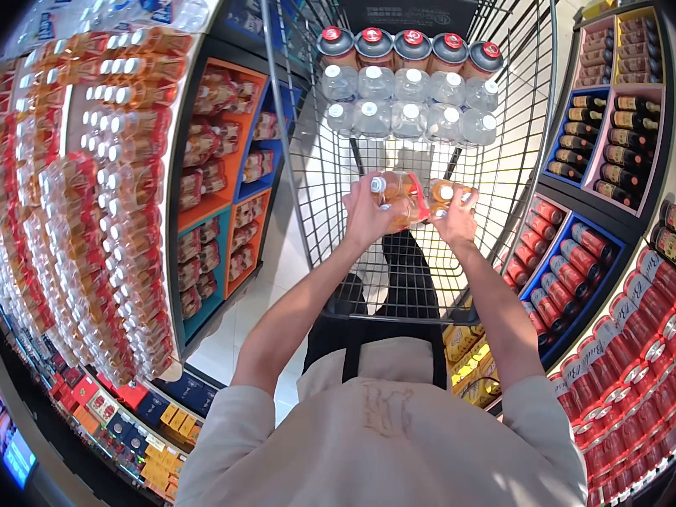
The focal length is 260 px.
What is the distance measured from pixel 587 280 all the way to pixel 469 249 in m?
0.550

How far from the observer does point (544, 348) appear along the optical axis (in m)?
0.654

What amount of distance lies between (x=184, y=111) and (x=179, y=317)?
25.61 inches

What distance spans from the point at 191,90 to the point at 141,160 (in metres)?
0.182

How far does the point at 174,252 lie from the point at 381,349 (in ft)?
1.912

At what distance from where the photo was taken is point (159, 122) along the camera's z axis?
0.390 meters

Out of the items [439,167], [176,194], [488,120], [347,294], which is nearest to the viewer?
[488,120]

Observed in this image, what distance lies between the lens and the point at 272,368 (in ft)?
1.111

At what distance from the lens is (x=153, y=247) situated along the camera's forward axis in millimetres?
543

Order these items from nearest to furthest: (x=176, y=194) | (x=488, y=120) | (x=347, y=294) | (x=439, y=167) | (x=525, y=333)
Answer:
1. (x=525, y=333)
2. (x=488, y=120)
3. (x=176, y=194)
4. (x=347, y=294)
5. (x=439, y=167)

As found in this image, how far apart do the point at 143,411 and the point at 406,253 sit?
2644 millimetres

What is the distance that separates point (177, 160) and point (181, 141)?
0.142 ft

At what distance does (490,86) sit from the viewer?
14.61 inches

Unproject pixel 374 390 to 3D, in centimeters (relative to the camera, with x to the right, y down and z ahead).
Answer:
(4.6, 18.0, 30.6)

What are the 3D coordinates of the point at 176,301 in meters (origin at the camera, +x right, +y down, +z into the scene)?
(-0.516, 0.151, 0.705)

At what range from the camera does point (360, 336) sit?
1.861ft

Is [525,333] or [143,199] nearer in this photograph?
[525,333]

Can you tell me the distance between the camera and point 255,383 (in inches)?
12.77

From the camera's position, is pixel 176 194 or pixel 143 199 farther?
pixel 176 194

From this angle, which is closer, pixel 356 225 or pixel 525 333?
pixel 525 333

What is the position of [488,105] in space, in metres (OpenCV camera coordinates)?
(0.375, -0.373, 0.495)

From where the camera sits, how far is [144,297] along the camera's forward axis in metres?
0.564

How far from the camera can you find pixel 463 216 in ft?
1.676
